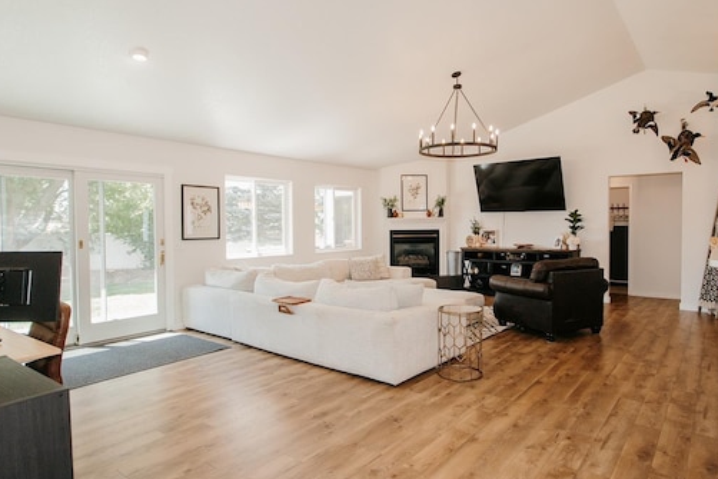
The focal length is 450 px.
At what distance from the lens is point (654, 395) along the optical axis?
3.23 m

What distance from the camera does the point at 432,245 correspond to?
8461 mm

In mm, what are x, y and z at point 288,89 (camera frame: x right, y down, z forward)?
(-738, -1595, 4875)

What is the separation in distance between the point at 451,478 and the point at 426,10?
3599 mm

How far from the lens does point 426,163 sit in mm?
8490

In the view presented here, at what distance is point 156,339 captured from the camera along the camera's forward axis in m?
5.33

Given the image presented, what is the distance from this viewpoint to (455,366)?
13.3 ft

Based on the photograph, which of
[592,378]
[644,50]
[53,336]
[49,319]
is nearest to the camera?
[49,319]

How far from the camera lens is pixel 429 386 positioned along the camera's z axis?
3.59 m

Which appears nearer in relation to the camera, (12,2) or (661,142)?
(12,2)

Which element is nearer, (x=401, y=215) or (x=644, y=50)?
(x=644, y=50)

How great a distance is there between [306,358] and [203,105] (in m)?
2.87

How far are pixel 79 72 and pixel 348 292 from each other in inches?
116

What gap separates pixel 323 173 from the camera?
7823mm

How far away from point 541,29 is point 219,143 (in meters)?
4.14

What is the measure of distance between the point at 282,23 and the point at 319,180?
406 cm

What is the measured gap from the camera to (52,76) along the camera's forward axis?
4018 mm

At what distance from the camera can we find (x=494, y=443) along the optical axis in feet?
8.63

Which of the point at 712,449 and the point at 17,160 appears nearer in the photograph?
the point at 712,449

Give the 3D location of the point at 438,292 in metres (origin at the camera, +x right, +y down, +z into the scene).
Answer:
(1.01, 0.67, 5.63)

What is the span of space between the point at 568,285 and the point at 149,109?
4.79m

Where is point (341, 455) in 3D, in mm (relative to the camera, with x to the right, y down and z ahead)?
(-97, 1240, 2584)

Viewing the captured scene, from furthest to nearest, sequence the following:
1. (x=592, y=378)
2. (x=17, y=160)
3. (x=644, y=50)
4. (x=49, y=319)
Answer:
(x=644, y=50), (x=17, y=160), (x=592, y=378), (x=49, y=319)
